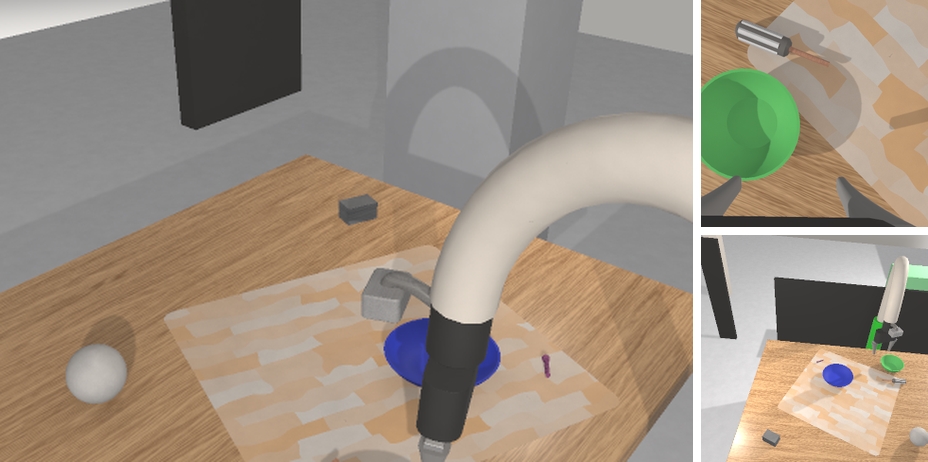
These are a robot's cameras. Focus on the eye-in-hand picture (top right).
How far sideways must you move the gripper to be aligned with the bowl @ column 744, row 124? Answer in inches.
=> About 2.2 in to the left, I think.
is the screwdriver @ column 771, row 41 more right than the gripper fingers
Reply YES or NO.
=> NO
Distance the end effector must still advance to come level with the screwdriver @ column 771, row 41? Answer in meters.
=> The screwdriver @ column 771, row 41 is 0.060 m ahead.
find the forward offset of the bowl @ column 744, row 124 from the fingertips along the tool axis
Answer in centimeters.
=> Estimated 7.4 cm.
